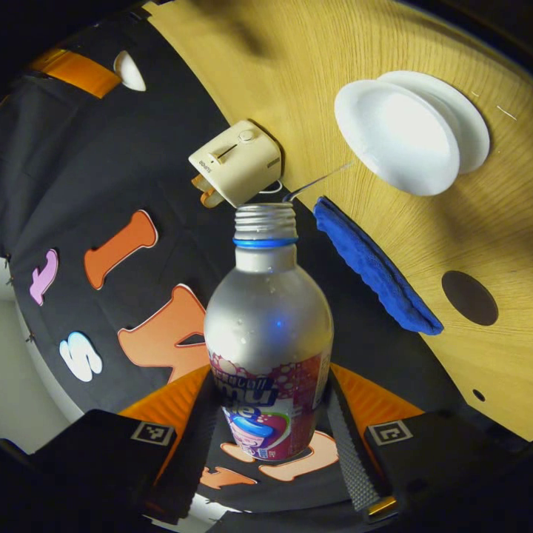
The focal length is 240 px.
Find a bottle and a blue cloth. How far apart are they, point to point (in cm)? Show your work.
Bottle: at (269, 323), depth: about 8.9 cm
Blue cloth: at (354, 245), depth: about 40.6 cm
Offset across the image: about 17.6 cm
Depth offset = 40.6 - 8.9 = 31.7 cm
Total distance = sqrt(offset across the image^2 + depth offset^2) = sqrt(17.6^2 + 31.7^2) = 36.3 cm
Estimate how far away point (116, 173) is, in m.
0.54
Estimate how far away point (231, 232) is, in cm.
57.0
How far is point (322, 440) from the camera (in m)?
0.44
